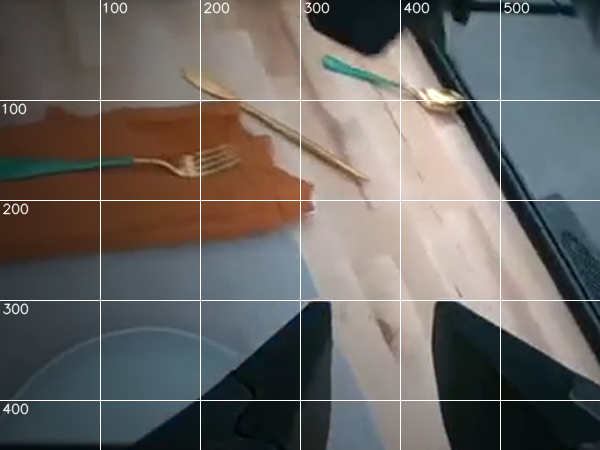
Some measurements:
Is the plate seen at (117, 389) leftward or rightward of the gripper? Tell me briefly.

Left, no doubt.

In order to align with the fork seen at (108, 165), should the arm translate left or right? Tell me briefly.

That's left.

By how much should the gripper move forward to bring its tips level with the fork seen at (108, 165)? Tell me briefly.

Looks like 35.1cm.

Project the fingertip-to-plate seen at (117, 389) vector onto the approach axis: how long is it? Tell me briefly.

Roughly 24.0cm ahead of the tips.

